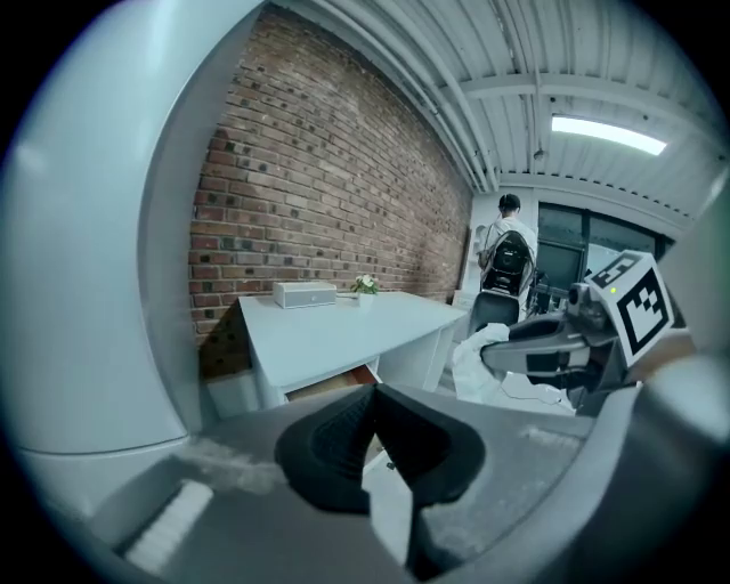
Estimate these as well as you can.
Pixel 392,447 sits 8.1 cm from the camera.
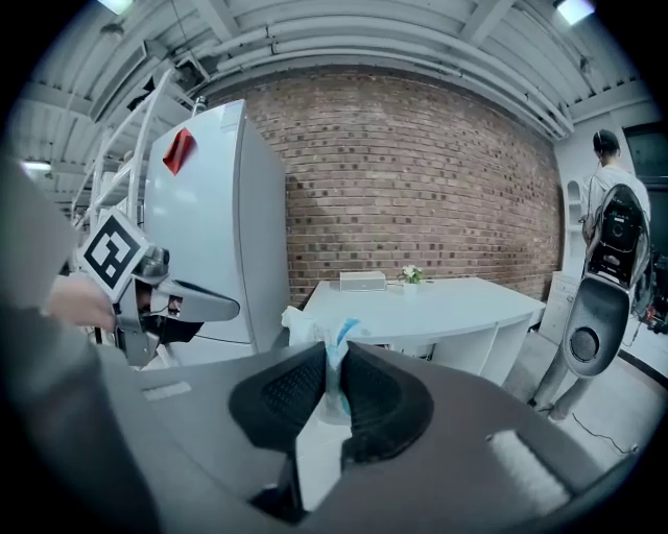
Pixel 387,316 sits 55.1 cm from the camera.
